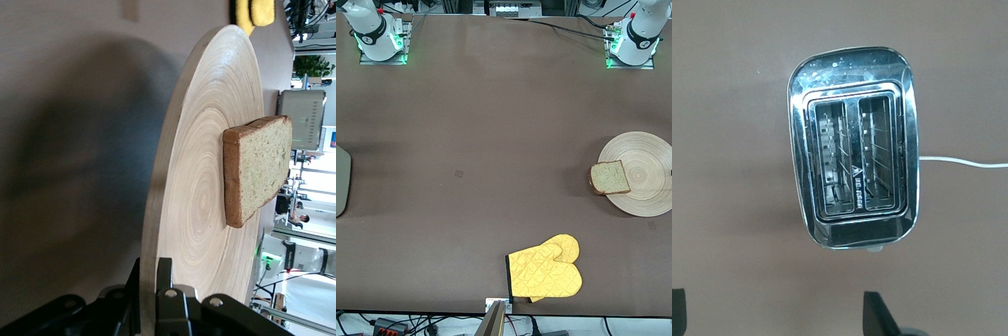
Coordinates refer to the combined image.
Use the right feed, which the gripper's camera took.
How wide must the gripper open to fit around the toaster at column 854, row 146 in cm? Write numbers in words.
Fifteen centimetres
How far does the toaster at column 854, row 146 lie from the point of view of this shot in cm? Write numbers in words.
Thirty-seven centimetres
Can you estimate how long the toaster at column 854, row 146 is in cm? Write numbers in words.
Twenty-five centimetres
